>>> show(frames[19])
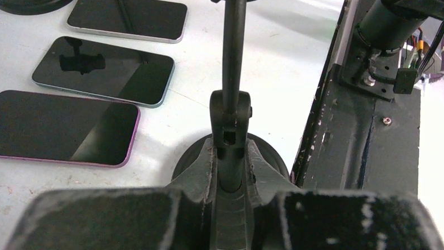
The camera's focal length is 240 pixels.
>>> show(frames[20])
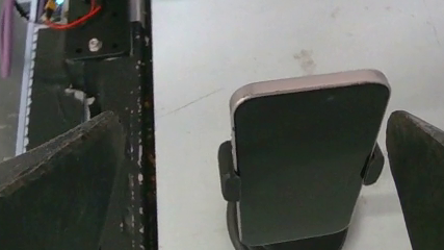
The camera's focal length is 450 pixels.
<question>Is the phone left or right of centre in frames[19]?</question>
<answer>left</answer>
